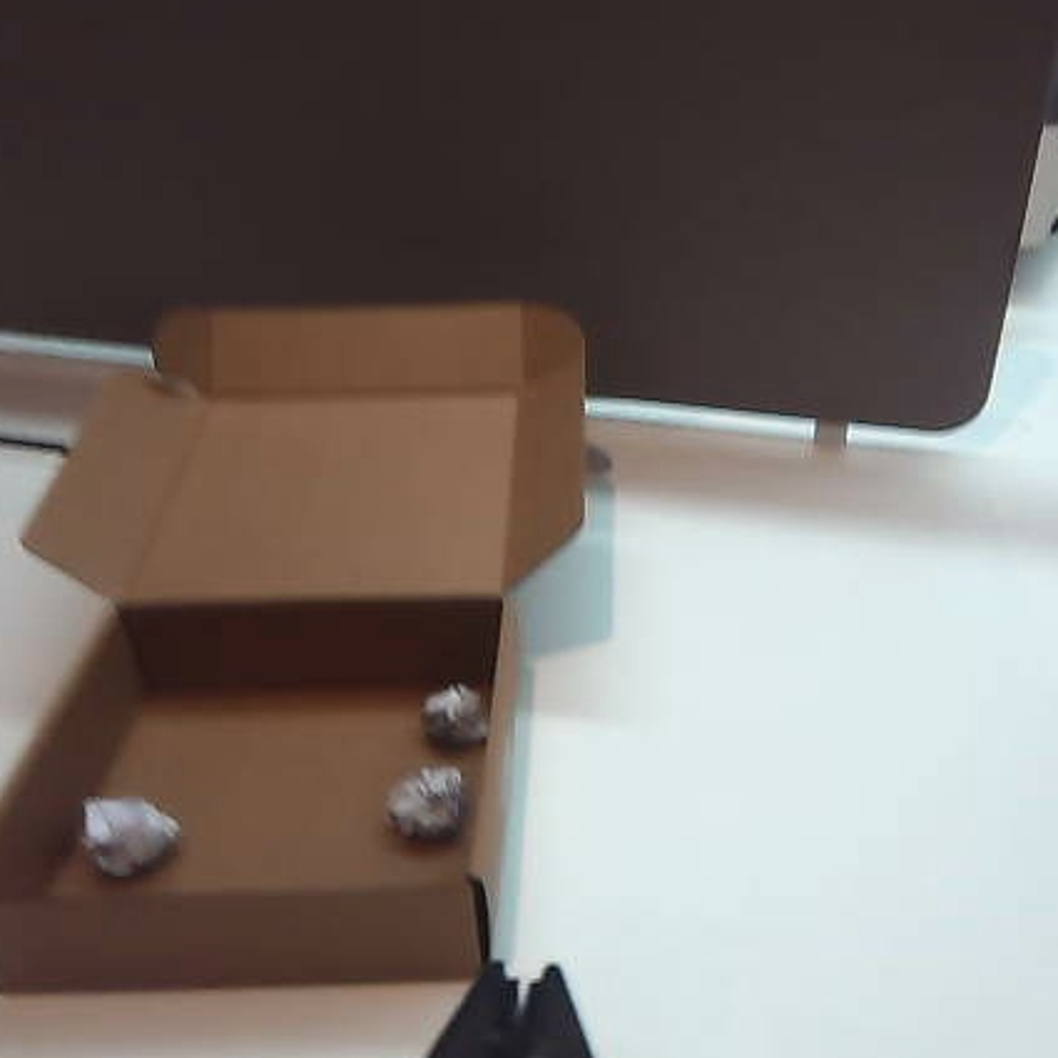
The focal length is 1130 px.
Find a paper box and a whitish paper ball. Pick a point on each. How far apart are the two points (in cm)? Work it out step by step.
Paper box: pixel (307, 514), depth ≈ 62.8 cm
Whitish paper ball: pixel (130, 837), depth ≈ 49.5 cm
Difference in the image plane ≈ 15.3 cm
Depth difference = 62.8 - 49.5 = 13.3 cm
Straight-line distance = √(difference in the image plane² + depth difference²) = √(15.3² + 13.3²) = 20.3 cm
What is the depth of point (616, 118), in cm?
70.4
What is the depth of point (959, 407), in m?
0.77
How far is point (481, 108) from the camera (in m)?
0.72
